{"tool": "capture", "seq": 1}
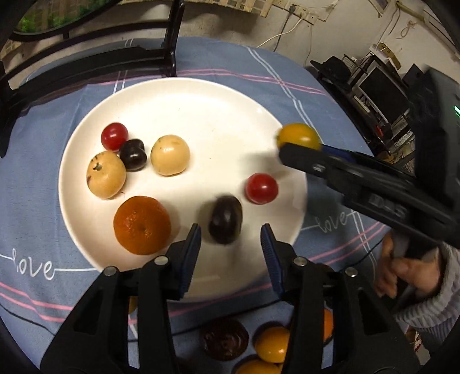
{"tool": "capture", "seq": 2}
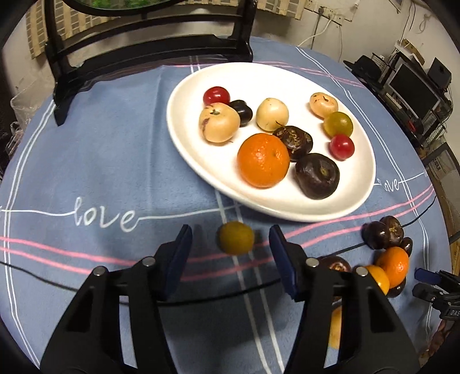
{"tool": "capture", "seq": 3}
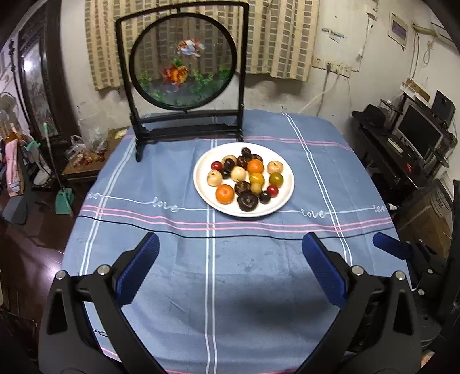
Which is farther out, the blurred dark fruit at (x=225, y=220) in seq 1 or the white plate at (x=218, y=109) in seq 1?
In terms of distance to the camera, between the blurred dark fruit at (x=225, y=220) in seq 1 and the white plate at (x=218, y=109) in seq 1 the larger belongs to the white plate.

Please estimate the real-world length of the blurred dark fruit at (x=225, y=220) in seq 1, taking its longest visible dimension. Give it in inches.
In real life, the blurred dark fruit at (x=225, y=220) in seq 1 is about 1.5 inches long.

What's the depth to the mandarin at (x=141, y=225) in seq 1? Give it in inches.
In camera coordinates, the mandarin at (x=141, y=225) in seq 1 has a depth of 4.2 inches.

